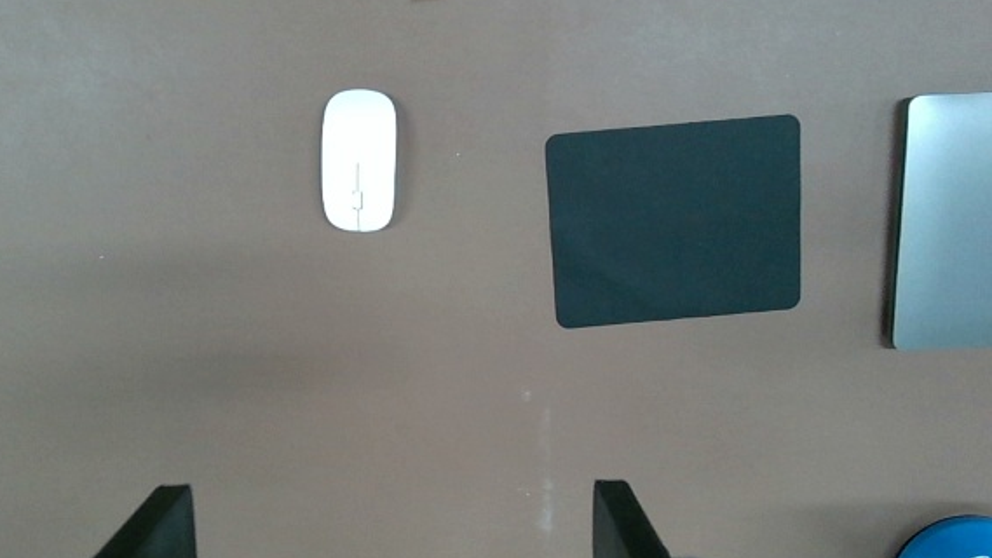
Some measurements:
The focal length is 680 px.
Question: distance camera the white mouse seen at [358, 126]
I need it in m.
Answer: About 0.536 m from the camera.

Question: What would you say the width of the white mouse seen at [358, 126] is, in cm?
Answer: 5.9 cm wide.

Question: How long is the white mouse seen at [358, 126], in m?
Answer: I make the white mouse seen at [358, 126] about 0.113 m.

